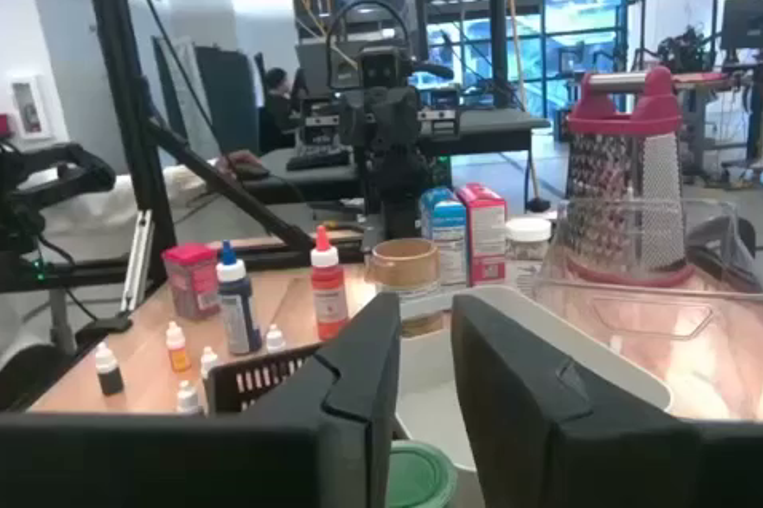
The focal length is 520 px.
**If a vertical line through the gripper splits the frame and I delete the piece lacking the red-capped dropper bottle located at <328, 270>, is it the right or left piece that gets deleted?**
right

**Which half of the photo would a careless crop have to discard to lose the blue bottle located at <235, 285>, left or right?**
left

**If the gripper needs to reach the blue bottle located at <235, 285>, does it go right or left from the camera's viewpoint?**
left

